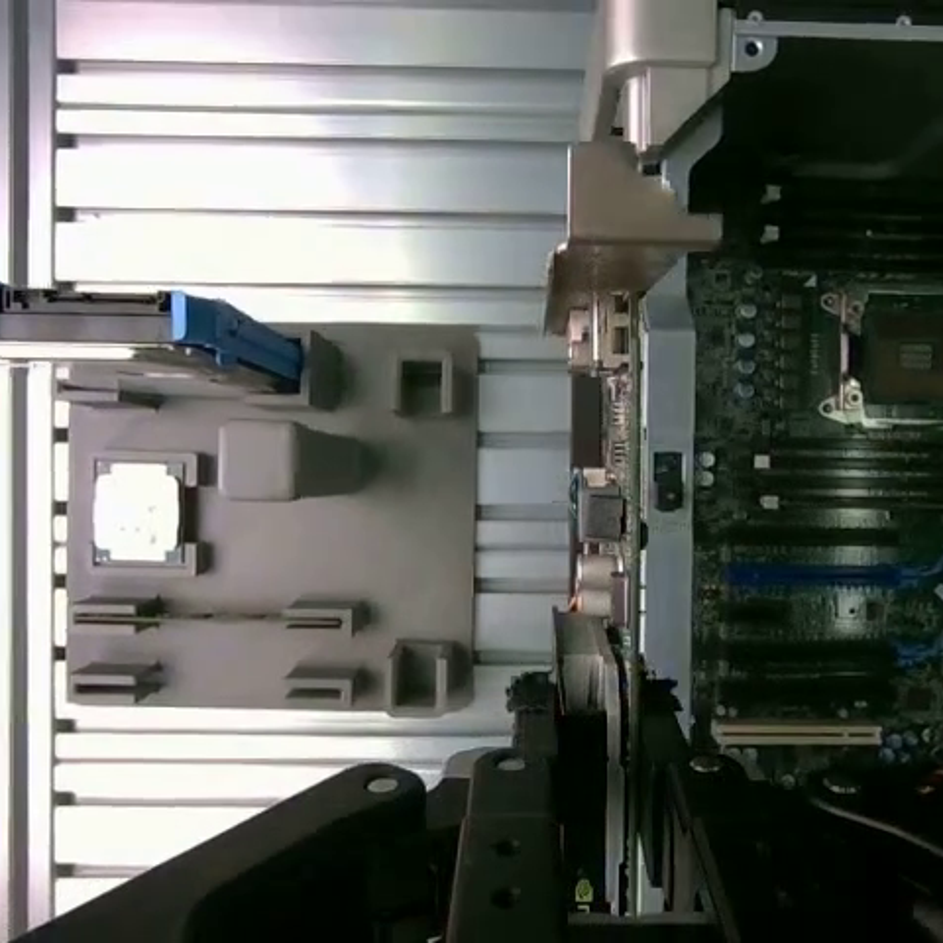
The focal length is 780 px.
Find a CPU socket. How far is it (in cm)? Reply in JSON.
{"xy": [916, 342], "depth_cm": 40.4}
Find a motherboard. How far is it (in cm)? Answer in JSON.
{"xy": [934, 472], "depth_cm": 40.6}
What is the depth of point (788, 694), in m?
0.407
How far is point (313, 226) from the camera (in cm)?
41.9
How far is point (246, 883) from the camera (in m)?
0.079
